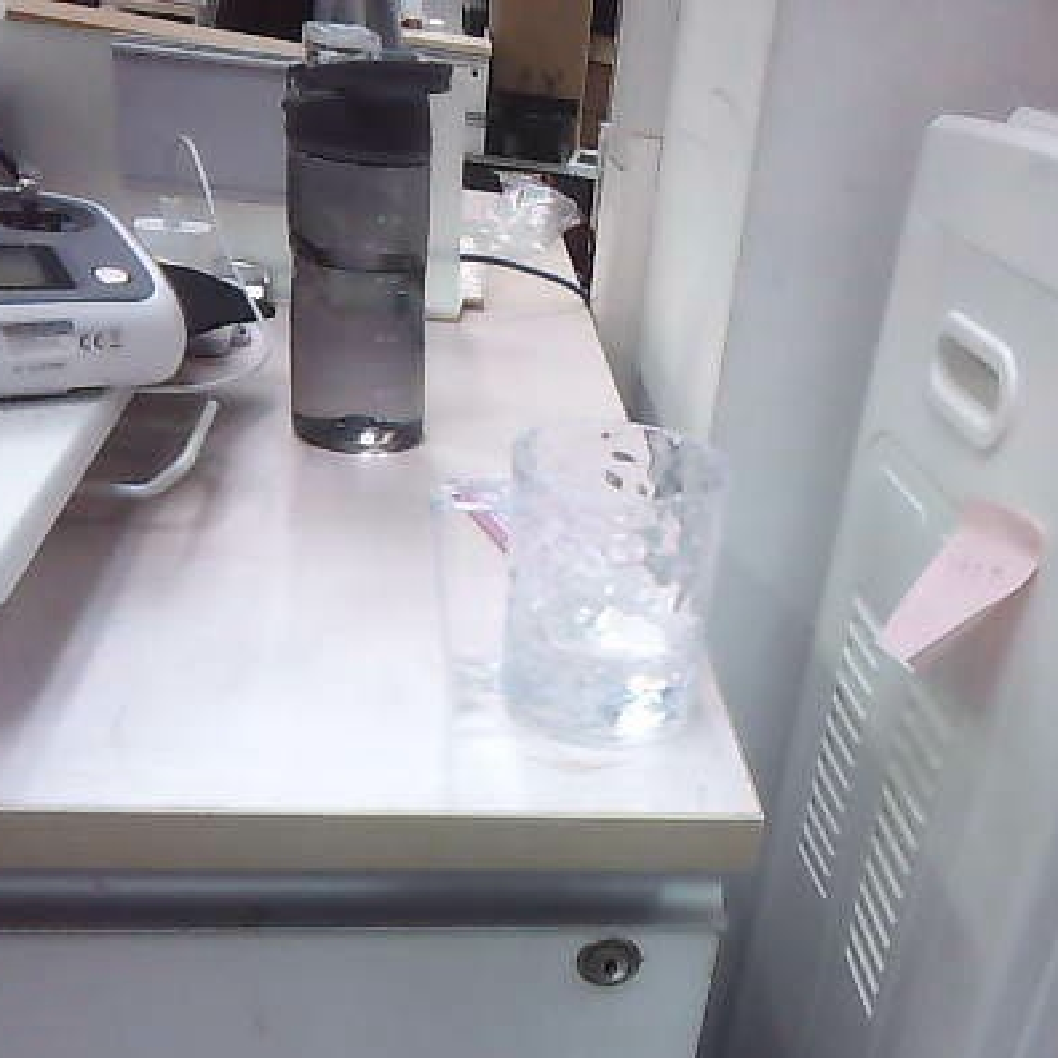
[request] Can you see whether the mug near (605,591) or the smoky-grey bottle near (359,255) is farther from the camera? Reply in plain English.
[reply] For the mug near (605,591) versus the smoky-grey bottle near (359,255), the deeper object is the smoky-grey bottle.
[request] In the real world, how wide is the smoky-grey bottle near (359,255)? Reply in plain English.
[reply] To grasp the smoky-grey bottle near (359,255), the gripper must open about 6.7 centimeters.
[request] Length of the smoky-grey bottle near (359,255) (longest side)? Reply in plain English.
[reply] The maximum extent of the smoky-grey bottle near (359,255) is roughly 19.4 centimeters.
